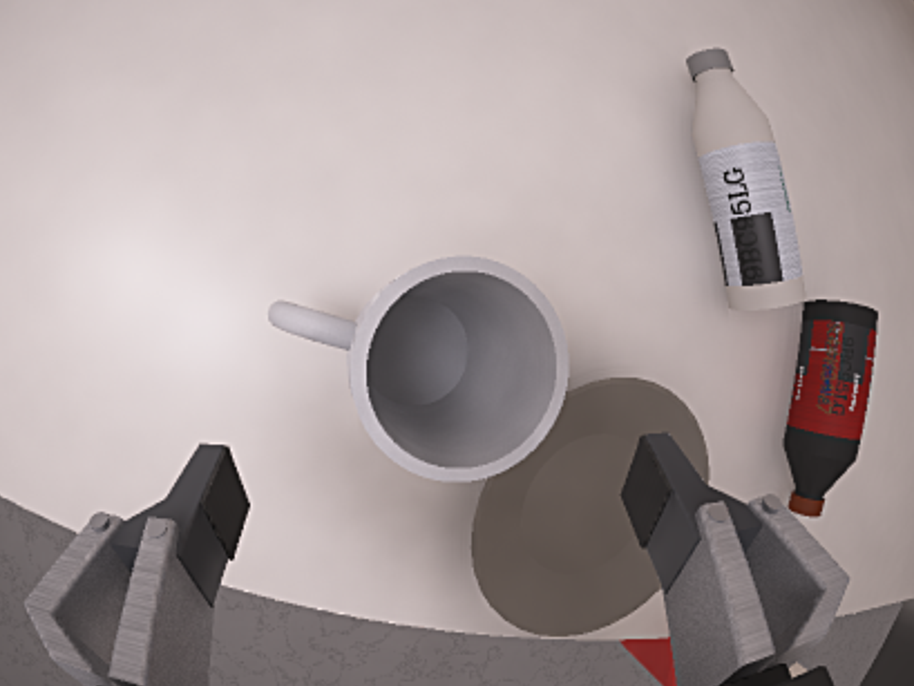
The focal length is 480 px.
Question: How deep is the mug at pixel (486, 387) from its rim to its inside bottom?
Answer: 8.5 cm

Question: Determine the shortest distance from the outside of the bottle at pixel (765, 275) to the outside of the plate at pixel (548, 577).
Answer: 7.1 cm

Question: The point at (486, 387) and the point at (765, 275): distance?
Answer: 18.3 cm

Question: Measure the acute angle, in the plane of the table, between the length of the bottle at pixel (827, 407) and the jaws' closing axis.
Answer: 80°

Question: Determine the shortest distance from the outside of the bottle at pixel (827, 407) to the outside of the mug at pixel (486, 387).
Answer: 24.6 cm

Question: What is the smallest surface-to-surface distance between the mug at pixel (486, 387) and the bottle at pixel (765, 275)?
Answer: 16.3 cm

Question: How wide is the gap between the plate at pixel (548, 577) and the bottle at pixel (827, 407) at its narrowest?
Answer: 9.2 cm

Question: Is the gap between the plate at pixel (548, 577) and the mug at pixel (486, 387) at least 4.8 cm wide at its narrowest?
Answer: No

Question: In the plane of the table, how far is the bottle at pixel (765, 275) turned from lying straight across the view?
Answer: 77°

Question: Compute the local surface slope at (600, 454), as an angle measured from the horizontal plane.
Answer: 0°

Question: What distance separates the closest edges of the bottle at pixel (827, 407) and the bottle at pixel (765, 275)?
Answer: 4.0 cm

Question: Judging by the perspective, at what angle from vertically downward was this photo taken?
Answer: 16°

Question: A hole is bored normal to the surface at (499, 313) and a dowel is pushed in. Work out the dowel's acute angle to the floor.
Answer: 2°

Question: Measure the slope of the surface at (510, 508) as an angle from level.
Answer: 29°

